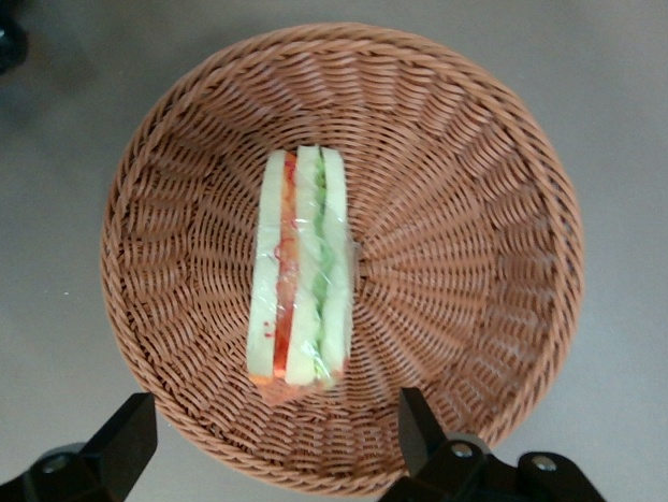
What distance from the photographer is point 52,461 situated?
0.335 feet

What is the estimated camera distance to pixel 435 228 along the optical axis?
0.280 meters

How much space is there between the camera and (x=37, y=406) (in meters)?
0.353

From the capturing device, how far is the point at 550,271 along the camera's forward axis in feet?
0.797

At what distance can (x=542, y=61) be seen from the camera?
10.73 inches

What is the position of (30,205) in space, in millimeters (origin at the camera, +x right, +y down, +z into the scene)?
(-235, -35, 323)

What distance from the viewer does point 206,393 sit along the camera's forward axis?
29.7cm

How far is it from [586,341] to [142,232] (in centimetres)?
32.1

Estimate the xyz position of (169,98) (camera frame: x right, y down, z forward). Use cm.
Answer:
(-9.6, -8.9, 24.3)

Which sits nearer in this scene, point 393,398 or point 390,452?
point 390,452

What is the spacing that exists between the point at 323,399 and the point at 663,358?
249mm

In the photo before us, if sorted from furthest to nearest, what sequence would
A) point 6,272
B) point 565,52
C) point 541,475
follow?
point 6,272
point 565,52
point 541,475

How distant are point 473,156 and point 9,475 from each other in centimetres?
46.5

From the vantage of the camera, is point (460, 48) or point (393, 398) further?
point (393, 398)

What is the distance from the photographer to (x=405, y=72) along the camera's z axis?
0.238 meters

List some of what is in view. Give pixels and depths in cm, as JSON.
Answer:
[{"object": "sandwich", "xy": [301, 277], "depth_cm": 20.8}, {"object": "round reddish-brown wicker basket", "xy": [153, 217], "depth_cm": 27.6}]

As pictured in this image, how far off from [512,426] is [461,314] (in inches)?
3.01

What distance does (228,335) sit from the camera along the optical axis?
12.32 inches
